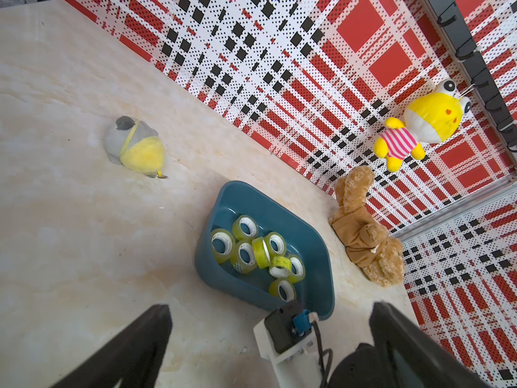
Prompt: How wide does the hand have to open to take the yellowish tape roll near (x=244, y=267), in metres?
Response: approximately 0.043 m

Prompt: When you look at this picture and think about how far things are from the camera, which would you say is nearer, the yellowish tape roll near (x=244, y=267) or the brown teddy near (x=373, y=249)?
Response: the yellowish tape roll

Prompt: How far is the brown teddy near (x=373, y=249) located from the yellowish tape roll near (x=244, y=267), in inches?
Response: approximately 14.1 in

